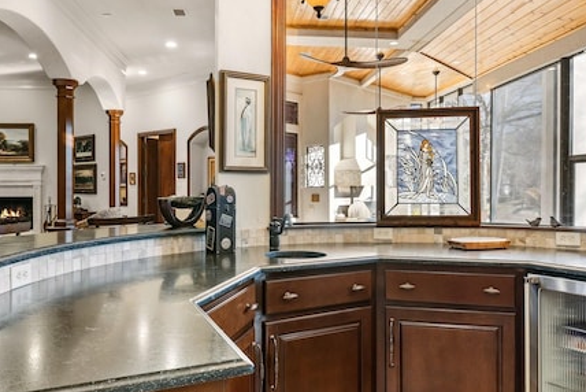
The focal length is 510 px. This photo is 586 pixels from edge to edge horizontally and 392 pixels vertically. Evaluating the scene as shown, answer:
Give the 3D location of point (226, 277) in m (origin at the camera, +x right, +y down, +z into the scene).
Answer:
(-0.26, 0.32, 1.96)

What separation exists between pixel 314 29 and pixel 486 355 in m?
2.40

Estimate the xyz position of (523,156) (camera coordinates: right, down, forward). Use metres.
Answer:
(1.51, -0.26, 3.35)

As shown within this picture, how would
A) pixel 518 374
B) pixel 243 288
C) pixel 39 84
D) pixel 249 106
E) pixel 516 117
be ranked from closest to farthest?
pixel 243 288
pixel 518 374
pixel 249 106
pixel 516 117
pixel 39 84

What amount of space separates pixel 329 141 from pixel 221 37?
999 millimetres

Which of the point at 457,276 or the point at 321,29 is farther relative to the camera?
the point at 321,29

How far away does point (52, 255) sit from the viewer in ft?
6.21

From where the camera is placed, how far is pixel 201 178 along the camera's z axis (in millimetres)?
8913

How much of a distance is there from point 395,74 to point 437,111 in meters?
0.51

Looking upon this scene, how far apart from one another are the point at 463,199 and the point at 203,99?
6249 millimetres

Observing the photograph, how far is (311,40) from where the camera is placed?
355cm

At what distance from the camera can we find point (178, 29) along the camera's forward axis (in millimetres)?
6394

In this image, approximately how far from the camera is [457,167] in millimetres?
3122

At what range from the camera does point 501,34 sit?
11.9 feet

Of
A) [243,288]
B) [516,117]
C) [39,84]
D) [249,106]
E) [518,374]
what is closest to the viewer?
[243,288]

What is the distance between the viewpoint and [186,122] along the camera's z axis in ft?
28.9

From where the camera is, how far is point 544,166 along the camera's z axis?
328cm

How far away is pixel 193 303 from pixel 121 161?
8.61 m

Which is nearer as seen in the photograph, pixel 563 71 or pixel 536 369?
pixel 536 369

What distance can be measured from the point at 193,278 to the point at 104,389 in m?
1.04

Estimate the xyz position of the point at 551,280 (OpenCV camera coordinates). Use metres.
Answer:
(1.16, 0.38, 2.30)

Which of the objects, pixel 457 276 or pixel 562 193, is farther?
pixel 562 193

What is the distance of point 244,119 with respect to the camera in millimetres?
2927
